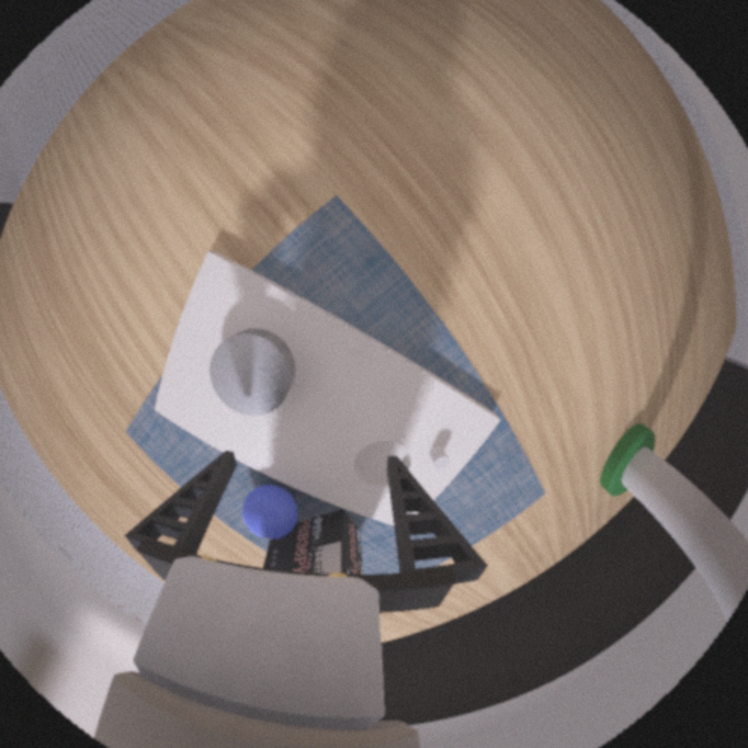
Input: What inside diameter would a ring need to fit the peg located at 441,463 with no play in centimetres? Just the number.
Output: 1.0
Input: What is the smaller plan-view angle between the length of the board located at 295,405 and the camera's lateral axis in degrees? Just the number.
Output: 32
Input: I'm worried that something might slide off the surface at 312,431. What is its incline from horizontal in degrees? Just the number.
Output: 0
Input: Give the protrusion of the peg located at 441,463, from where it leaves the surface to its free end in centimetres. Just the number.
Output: 1.2
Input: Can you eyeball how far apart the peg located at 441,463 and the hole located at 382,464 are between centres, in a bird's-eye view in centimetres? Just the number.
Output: 3.6
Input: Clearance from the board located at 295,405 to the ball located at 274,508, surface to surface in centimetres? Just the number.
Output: 0.6
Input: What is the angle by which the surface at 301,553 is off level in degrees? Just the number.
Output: 90
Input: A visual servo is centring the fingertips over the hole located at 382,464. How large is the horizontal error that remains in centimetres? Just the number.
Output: 5.3
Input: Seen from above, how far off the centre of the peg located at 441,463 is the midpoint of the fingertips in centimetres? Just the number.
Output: 8.0
